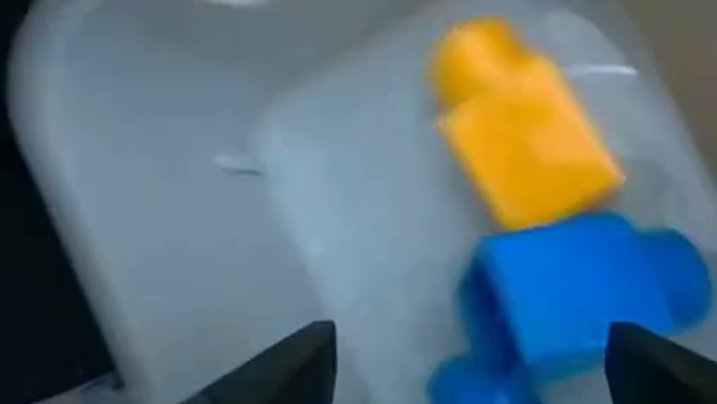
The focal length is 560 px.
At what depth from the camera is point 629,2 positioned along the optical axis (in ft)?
0.508

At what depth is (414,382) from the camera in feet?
0.578

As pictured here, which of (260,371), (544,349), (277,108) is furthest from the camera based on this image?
(277,108)

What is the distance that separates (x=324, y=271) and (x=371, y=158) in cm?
4.1

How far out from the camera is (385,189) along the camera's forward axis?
18.4 centimetres

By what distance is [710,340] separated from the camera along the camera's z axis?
145 mm

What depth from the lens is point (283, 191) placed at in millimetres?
197

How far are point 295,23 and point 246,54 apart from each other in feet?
0.056

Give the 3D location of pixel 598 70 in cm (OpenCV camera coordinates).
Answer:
(7.1, -3.9, 16.1)

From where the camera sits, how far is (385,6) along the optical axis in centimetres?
17.1

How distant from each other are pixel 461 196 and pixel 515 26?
0.179 feet

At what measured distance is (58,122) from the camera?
13.4cm

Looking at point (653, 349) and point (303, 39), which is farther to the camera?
point (303, 39)

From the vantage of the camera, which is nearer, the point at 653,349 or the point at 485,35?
the point at 653,349

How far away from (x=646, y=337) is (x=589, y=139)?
0.183 ft

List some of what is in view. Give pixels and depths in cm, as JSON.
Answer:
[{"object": "yellow block", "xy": [522, 127], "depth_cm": 13.5}]

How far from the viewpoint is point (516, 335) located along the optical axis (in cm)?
12.2

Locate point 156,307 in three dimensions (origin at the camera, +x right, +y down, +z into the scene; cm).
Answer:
(-4.8, 2.6, 13.7)
